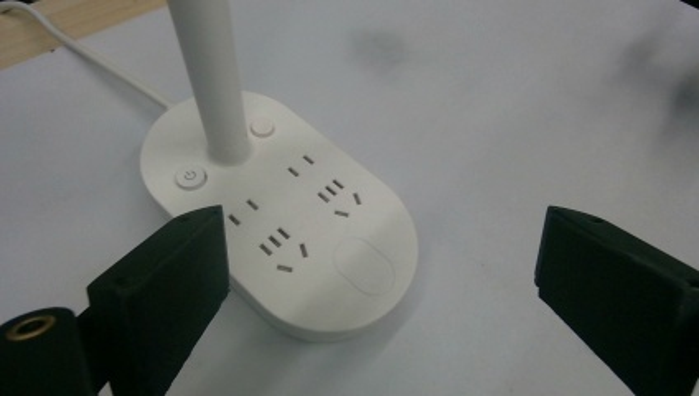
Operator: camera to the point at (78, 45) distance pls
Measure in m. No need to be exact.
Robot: approximately 0.26 m
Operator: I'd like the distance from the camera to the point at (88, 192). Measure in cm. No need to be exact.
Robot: approximately 22 cm
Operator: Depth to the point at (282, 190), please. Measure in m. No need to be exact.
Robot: approximately 0.20 m
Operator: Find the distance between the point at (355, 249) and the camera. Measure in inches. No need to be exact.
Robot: approximately 8 in
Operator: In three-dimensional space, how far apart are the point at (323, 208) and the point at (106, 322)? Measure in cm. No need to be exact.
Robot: approximately 14 cm
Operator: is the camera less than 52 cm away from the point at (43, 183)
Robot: yes
